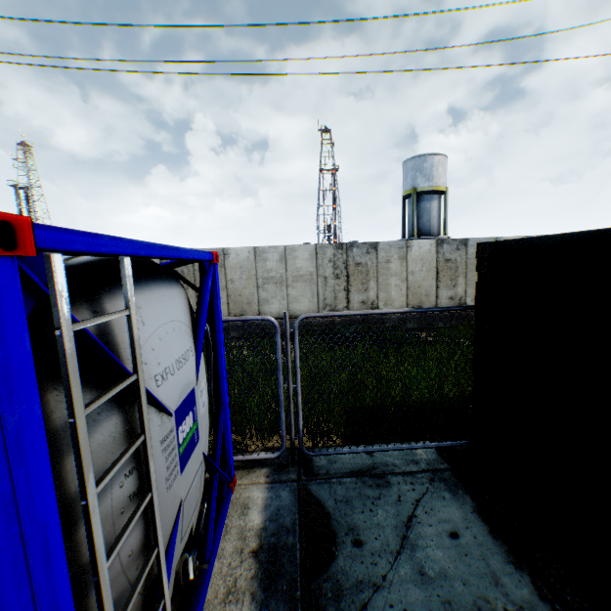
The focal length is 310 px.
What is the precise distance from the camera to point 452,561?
115 inches

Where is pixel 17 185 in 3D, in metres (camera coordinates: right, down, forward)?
(-70.58, -29.50, 76.78)

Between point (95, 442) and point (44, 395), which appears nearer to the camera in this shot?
point (44, 395)

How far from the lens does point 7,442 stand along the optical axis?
0.93 m

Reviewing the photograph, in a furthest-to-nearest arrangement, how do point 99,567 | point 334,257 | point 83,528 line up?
point 334,257 → point 83,528 → point 99,567

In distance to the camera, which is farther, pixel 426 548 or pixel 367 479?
pixel 367 479

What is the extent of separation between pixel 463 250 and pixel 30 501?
14.2 metres

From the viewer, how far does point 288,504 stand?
12.2 feet

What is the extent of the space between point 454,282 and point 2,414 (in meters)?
14.0

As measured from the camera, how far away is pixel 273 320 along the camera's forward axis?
13.6ft

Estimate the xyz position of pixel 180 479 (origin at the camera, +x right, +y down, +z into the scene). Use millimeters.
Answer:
(-906, 1261, 2260)

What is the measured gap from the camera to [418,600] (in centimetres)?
261

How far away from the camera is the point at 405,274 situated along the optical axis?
12778 millimetres

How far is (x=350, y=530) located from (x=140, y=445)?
2628 millimetres

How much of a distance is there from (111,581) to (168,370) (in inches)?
45.1

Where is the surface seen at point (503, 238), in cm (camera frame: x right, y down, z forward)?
(810, -276, 1278)

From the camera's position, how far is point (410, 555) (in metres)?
3.01

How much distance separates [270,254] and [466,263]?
26.3ft

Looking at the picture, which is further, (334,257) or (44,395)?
(334,257)

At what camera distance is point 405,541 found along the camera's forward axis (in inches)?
125

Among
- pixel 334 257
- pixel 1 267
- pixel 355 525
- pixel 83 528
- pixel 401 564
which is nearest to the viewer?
pixel 1 267

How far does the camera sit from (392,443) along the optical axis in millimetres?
4888

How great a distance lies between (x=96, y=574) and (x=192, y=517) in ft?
4.82
